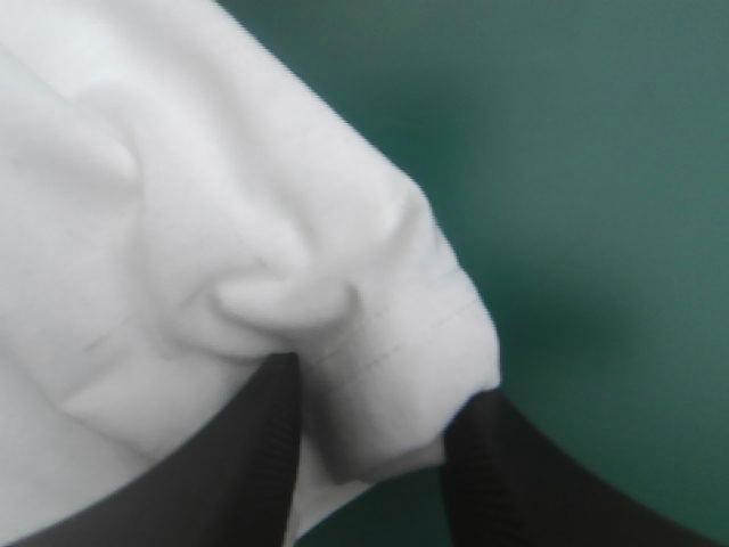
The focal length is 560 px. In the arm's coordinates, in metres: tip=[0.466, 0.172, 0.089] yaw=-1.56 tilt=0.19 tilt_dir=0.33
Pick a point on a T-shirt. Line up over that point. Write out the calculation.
T-shirt: pixel (172, 228)
Spot straight below the gripper: (369, 395)
Offset right in the image ≈ -0.042 m
Offset up in the image ≈ 0.035 m
Image right, in the arm's axes = (cos(yaw), sin(yaw)) = (cos(-1.56), sin(-1.56)) = (0.011, -1.000)
Image up, in the arm's axes = (-sin(yaw), cos(yaw)) = (1.000, 0.011)
Move = offset right × image right + offset up × image up = -0.042 × (0.011, -1.000) + 0.035 × (1.000, 0.011) = (0.035, 0.042) m
New position = tip + move = (0.466, 0.172) + (0.035, 0.042) = (0.501, 0.214) m
Length of the move = √(0.035² + 0.042²) = 0.055 m
Lined up before moving (within 0.02 m)? 0.055 ≥ 0.02, so no
